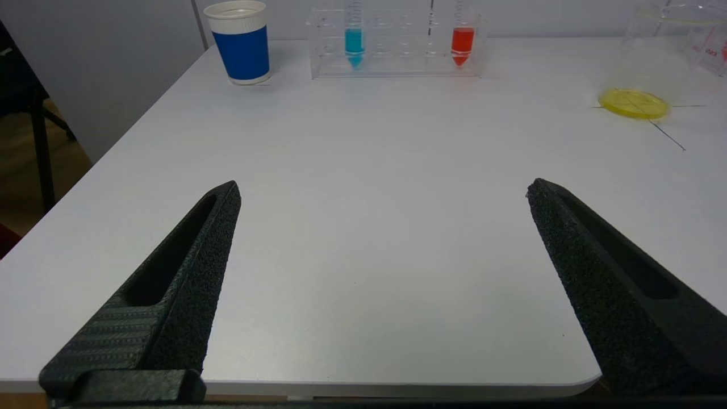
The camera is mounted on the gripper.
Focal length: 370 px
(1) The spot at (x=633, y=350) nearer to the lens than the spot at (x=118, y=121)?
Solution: Yes.
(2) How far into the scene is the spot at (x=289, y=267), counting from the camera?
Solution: ~27.0 centimeters.
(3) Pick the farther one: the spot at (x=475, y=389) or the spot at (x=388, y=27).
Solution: The spot at (x=388, y=27).
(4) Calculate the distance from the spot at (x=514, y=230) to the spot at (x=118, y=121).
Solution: ~95.2 centimeters.
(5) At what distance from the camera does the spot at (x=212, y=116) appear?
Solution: ~44.3 centimeters.
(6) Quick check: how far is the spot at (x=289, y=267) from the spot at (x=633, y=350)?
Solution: ~22.4 centimeters.
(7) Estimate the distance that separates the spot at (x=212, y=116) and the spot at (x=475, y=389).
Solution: ~39.9 centimeters.
